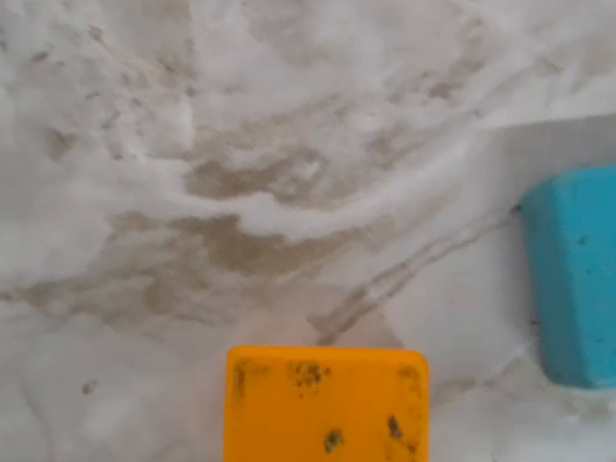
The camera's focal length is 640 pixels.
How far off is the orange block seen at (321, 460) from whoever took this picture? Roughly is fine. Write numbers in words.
nine centimetres
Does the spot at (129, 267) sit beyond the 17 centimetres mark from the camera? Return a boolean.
false
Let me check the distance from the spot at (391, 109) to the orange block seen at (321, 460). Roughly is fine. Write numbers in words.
six centimetres
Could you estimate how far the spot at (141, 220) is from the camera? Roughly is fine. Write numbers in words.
eleven centimetres
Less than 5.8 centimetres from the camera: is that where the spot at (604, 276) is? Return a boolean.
false
